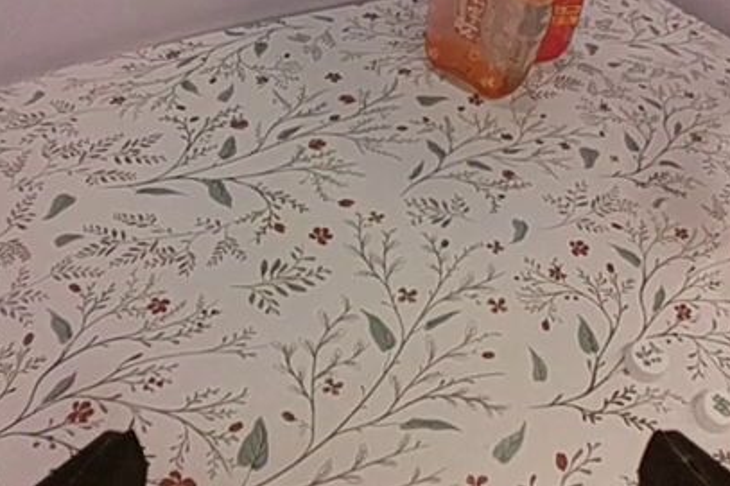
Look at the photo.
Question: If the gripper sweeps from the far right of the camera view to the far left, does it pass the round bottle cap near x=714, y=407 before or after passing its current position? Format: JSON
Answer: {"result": "before"}

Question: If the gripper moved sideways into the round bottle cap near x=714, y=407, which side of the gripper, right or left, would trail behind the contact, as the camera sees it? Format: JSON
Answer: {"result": "left"}

